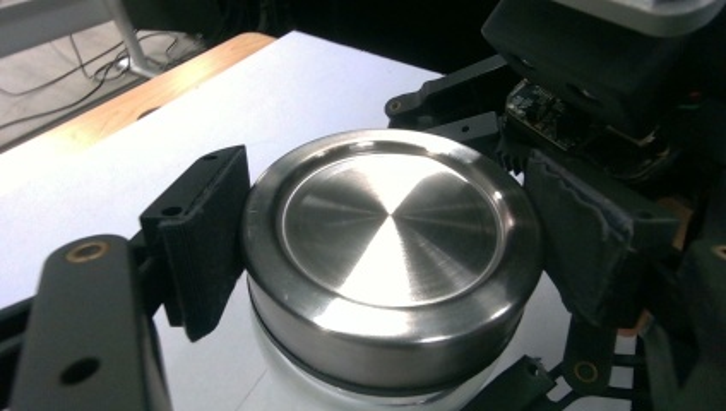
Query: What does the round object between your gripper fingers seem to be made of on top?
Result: Its top seems to be made of brushed metal, probably stainless steel.
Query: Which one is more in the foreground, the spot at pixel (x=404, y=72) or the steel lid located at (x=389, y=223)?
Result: The steel lid located at (x=389, y=223)
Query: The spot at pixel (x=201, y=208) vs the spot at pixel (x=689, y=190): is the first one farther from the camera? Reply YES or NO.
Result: NO
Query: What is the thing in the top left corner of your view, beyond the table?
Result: It is a floor with dark cables lying on it, next to a pale furniture leg.
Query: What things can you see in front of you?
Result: I can see a round metal lid, black gripper fingers, other black mechanical parts, a white surface, a wooden edge and some cables on the floor.
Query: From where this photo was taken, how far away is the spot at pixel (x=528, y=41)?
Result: About 3.3 inches
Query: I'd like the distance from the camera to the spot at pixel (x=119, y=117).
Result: About 17.1 inches
